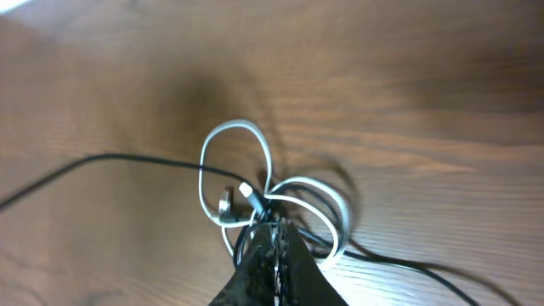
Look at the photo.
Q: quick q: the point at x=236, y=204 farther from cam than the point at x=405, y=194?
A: Yes.
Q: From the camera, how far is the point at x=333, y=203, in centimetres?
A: 26.1
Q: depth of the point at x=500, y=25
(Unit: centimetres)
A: 21.8
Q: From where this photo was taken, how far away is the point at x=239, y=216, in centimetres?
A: 30.3
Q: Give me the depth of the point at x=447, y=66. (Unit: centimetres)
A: 23.1
